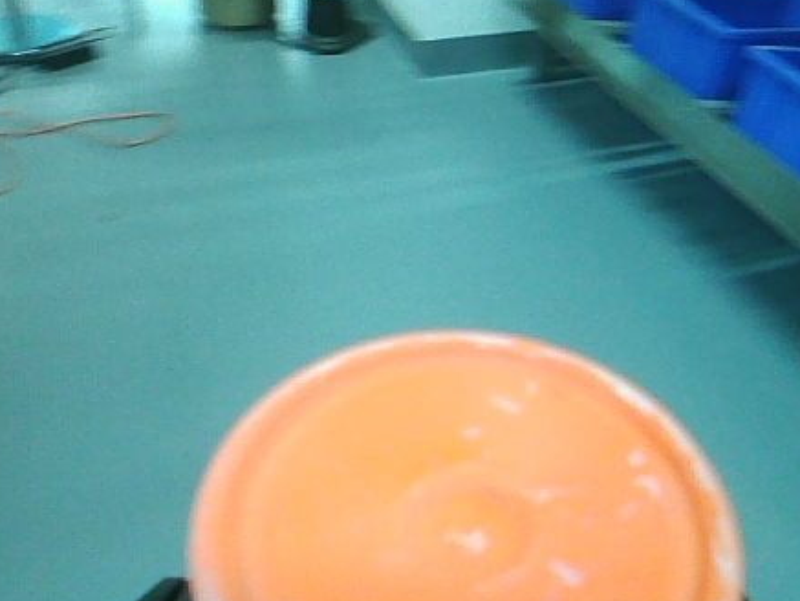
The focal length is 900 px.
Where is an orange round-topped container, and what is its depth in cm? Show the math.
Location: (467, 561)
Edge pixels: (193, 593), (742, 593)
Apparent size = 742 - 193 = 549 px
True size ≈ 5.4 cm
Depth = focal length * true size / apparent size = 900 * 5.4 / 549 = 8.9 cm
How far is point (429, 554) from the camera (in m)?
0.089
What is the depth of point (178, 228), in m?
2.044
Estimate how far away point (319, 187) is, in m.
2.210
